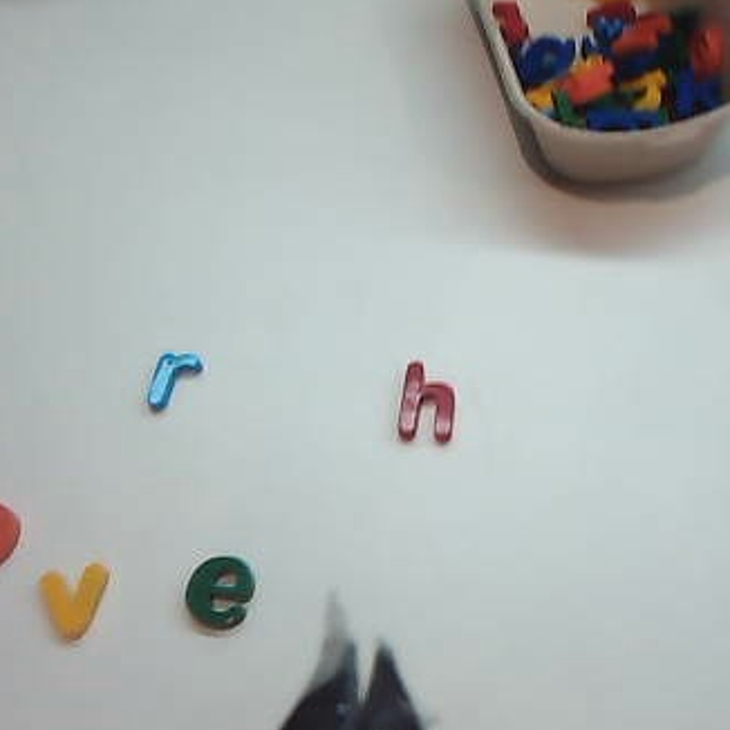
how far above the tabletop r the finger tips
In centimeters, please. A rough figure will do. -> approximately 25 centimeters
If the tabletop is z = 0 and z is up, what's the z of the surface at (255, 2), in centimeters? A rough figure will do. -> approximately 0 centimeters
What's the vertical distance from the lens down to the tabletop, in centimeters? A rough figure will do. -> approximately 35 centimeters
